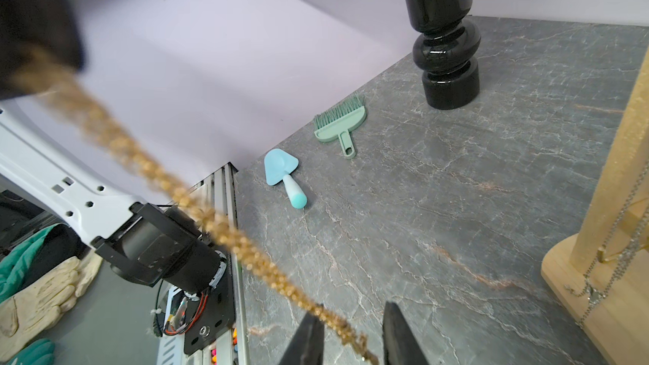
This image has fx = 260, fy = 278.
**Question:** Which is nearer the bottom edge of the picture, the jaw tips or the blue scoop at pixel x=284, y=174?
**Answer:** The jaw tips.

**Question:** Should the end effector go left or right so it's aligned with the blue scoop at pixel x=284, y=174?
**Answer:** Left.

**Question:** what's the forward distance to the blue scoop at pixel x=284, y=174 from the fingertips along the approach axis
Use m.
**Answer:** Around 0.379 m.

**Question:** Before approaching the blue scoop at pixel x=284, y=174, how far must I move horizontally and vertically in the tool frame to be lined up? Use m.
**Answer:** 0.131 m left, 0.131 m down.

